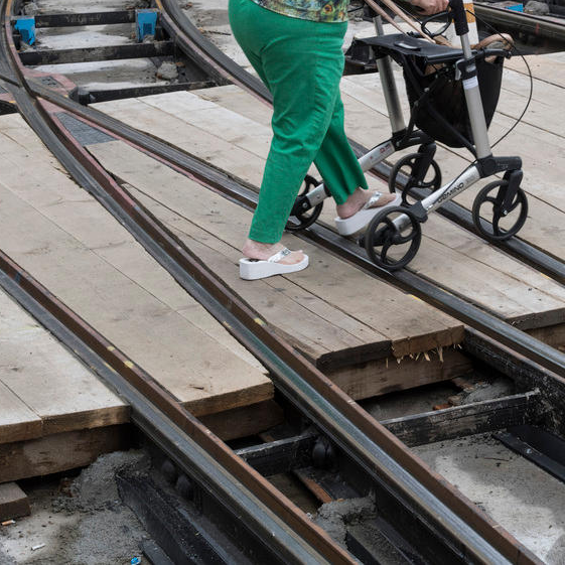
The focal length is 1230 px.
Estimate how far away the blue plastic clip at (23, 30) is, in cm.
925.0
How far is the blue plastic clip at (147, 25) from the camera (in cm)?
929.7
